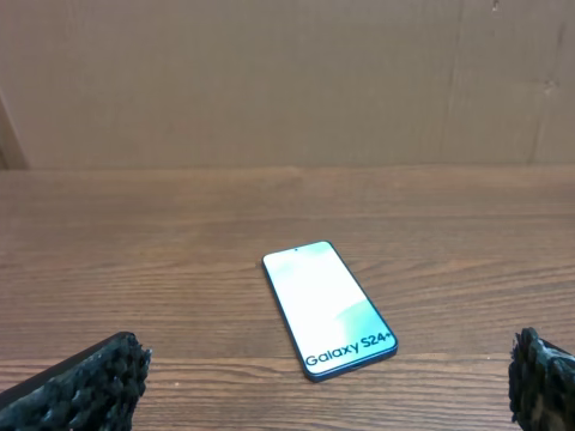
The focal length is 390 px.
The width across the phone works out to 0.074m.
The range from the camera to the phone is 0.305m.
